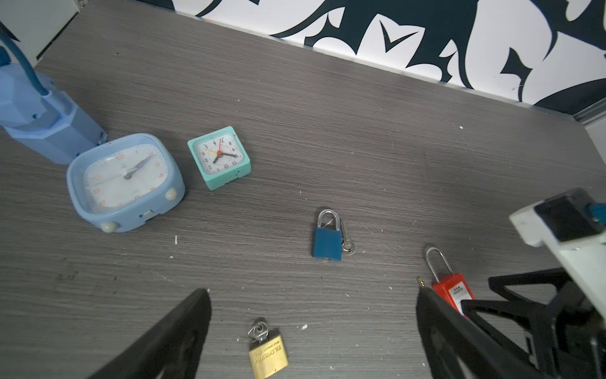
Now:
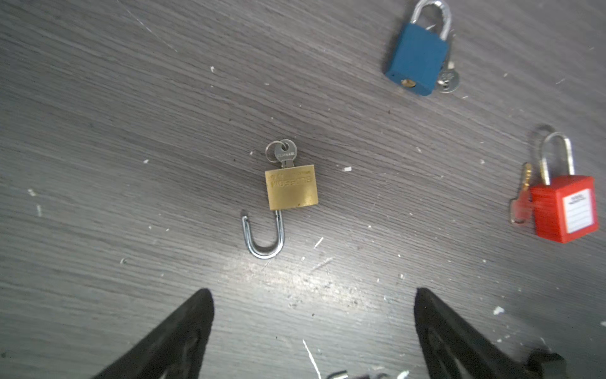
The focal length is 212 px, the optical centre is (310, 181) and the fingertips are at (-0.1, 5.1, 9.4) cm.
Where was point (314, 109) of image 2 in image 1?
[274, 293]
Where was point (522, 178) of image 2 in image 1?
[420, 287]
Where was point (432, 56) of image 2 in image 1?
[334, 241]
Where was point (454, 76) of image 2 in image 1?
[351, 244]
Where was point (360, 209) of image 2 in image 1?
[321, 355]
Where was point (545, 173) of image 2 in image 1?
[434, 274]
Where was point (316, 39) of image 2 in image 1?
[268, 250]
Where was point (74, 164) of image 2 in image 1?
out of view
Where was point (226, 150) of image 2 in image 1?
[220, 344]
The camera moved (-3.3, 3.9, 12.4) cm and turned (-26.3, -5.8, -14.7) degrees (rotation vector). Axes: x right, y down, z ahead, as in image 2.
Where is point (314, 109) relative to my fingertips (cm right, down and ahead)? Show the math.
Same point in image 1: (274, 293)
Lens distortion: small, but non-square pixels can throw off triangulation
Depth ≈ 15.7 cm
Right of the camera ≈ 0.2 cm
Down from the camera ≈ -4.9 cm
From the fingertips = (right, down, depth) − fingertips = (0.2, -4.9, 15.7) − (-0.1, 5.1, 9.4) = (0.3, -10.0, 6.3) cm
Is that point where the fingertips would close? no
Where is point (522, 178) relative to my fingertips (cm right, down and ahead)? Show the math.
Same point in image 1: (420, 287)
Lens distortion: small
With the camera's turn undone = (420, 287) rotated by (26.3, 5.8, 14.7) degrees = (415, 209)
Disparity in x = 415 − 522 = -107 px
Pixels from centre = 415 − 310 = 105 px
Depth = (focal length × move right − pixels from centre × move ahead) ÷ disparity = (212 × (-3.3) − 105 × 12.4) ÷ (-107) = (-699.6 − 1302) ÷ (-107) = -2001.6 ÷ (-107) = 18.7 cm
Right of the camera = (x − centre x) × depth ÷ focal length = (522 − 310) × 18.7 ÷ 212 = 18.7 cm
Down from the camera = (y − centre y) × depth ÷ focal length = (178 − 181) × 18.7 ÷ 212 = -0.3 cm
From the fingertips = (right, down, depth) − fingertips = (18.7, -0.3, 18.7) − (-0.1, 5.1, 9.4) = (18.8, -5.4, 9.3) cm
Is that point where the fingertips would close? no
